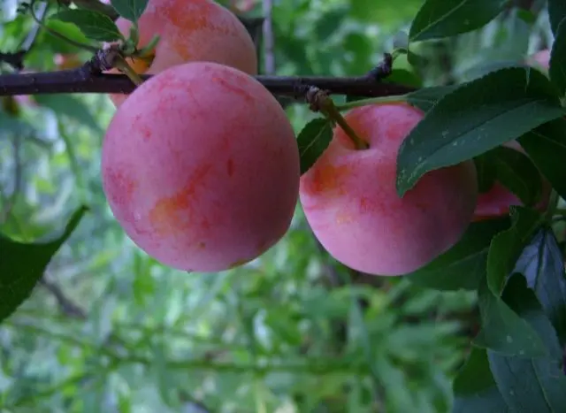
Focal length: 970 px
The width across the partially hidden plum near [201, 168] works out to 46 mm.
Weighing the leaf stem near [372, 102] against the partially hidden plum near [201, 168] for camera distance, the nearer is the partially hidden plum.
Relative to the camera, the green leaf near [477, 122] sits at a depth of 239 mm.
